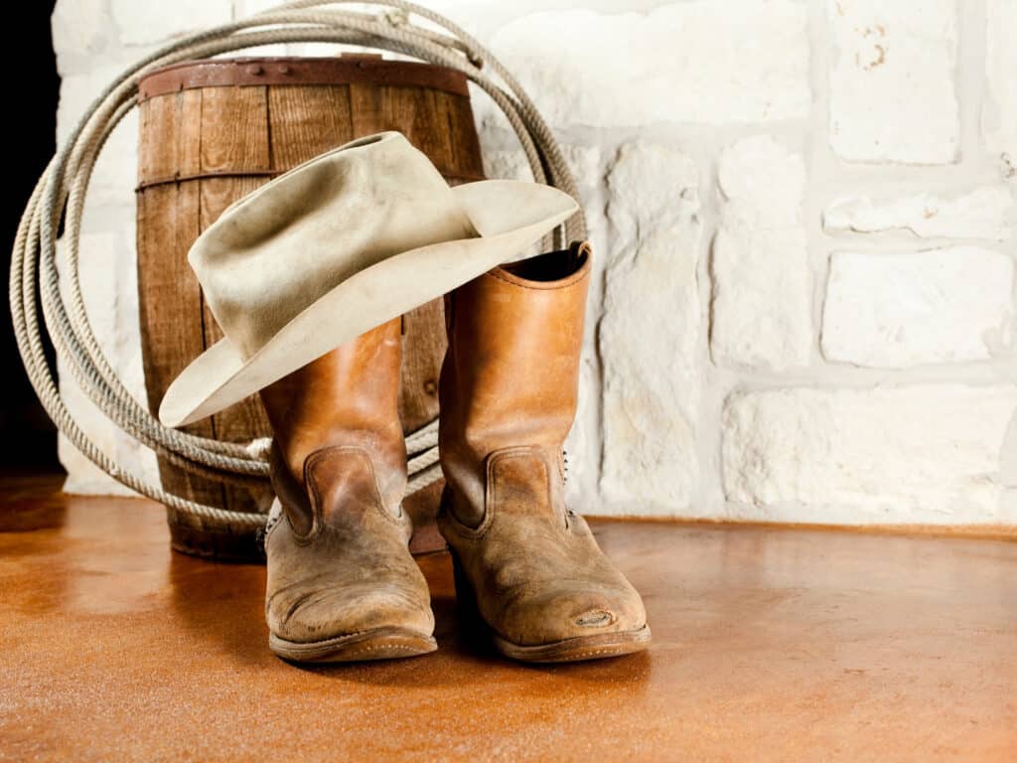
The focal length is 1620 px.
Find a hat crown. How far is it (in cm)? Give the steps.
Pixel: (321, 231)
Edges: (205, 295), (436, 171)
Apparent size = √((436 - 205)² + (295 - 171)²) = 262 px
Actual size ≈ 19.4 cm
Depth = focal length · actual size / apparent size = 1620 · 19.4 / 262 = 120.0 cm
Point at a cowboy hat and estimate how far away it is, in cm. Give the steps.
Pixel: (342, 260)
Edges: (159, 410), (549, 187)
Apparent size = √((549 - 159)² + (410 - 187)²) = 449 px
Actual size ≈ 33.0 cm
Depth = focal length · actual size / apparent size = 1620 · 33.0 / 449 = 119.1 cm
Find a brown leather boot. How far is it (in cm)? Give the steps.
Pixel: (523, 467)
Edges: (500, 268), (548, 660)
Apparent size = √((548 - 500)² + (660 - 268)²) = 395 px
Actual size ≈ 30.5 cm
Depth = focal length · actual size / apparent size = 1620 · 30.5 / 395 = 125.1 cm
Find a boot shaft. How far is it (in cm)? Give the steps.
Pixel: (511, 369)
Edges: (465, 519), (548, 254)
Apparent size = √((548 - 465)² + (519 - 254)²) = 278 px
Actual size ≈ 21.7 cm
Depth = focal length · actual size / apparent size = 1620 · 21.7 / 278 = 126.5 cm
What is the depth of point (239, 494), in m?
1.550
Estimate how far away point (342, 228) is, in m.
1.182
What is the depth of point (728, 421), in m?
1.721
